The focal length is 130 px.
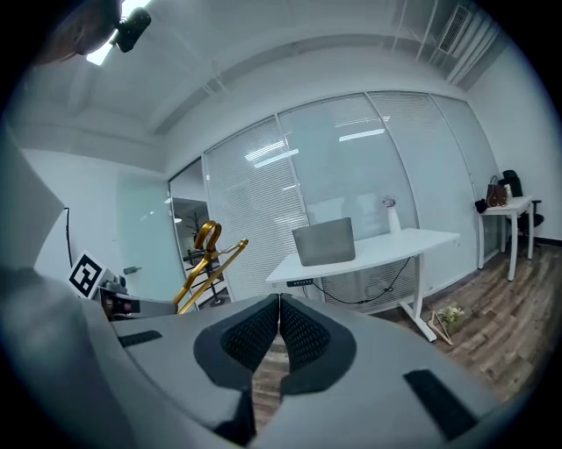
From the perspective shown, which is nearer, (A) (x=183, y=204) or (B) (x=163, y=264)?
(B) (x=163, y=264)

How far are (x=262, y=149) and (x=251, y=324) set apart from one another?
1.562m

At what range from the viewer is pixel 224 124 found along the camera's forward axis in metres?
1.431

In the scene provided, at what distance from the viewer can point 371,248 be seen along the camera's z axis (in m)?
0.758

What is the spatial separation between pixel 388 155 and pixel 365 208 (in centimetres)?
59.1

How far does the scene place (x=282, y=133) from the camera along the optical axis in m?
1.260

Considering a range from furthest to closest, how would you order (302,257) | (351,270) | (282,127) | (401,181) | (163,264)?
(163,264)
(282,127)
(401,181)
(302,257)
(351,270)

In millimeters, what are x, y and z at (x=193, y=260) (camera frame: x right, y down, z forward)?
(-1423, 563, 1892)

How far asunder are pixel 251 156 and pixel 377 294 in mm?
1970

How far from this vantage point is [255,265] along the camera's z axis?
1386 mm

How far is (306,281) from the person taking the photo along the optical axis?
2.071 feet

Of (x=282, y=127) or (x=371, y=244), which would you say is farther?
(x=282, y=127)

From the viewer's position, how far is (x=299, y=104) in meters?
1.176

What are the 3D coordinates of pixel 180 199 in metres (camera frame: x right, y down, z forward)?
(-1.582, -0.422, 1.769)

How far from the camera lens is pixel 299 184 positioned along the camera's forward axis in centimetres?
123.3

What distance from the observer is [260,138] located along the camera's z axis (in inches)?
52.61

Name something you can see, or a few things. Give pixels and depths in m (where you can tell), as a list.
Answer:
- gold hanger [205,259]
- grey container [323,242]: 0.707 m

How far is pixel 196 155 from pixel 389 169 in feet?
7.687
